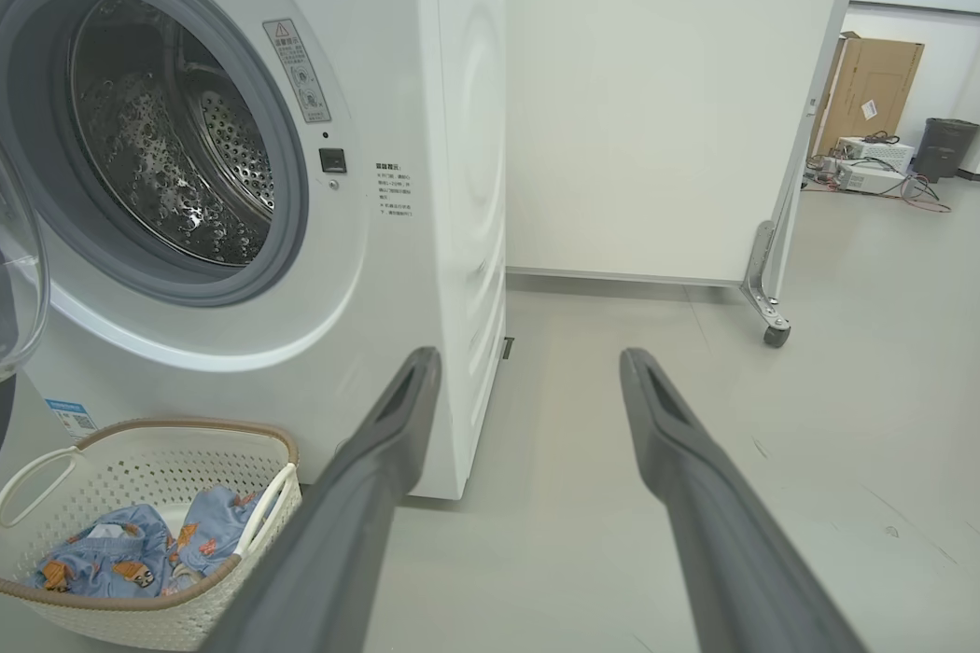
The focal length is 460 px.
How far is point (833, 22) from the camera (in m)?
0.800
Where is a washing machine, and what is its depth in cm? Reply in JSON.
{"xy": [290, 214], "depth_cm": 42.6}
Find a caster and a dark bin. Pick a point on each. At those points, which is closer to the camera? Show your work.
Caster: pixel (776, 335), depth: about 96.2 cm
Dark bin: pixel (949, 134), depth: about 236.6 cm
Comparison: 96.2 < 236.6
Answer: caster
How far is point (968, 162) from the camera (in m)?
2.456
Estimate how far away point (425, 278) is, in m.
0.425
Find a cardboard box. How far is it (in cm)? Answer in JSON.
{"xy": [875, 64], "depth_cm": 244.2}
